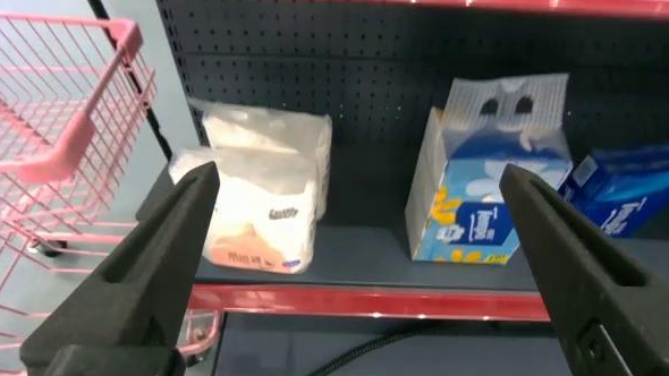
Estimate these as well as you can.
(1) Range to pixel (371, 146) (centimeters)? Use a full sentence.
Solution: The camera sees pixel (371, 146) at a depth of 68.5 centimeters.
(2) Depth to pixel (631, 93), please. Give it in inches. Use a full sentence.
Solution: Measured from the camera, pixel (631, 93) is 24.0 inches away.
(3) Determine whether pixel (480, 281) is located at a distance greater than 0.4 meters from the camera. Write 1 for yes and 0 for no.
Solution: 1
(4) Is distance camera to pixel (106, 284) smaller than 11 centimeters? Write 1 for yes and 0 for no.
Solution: 1
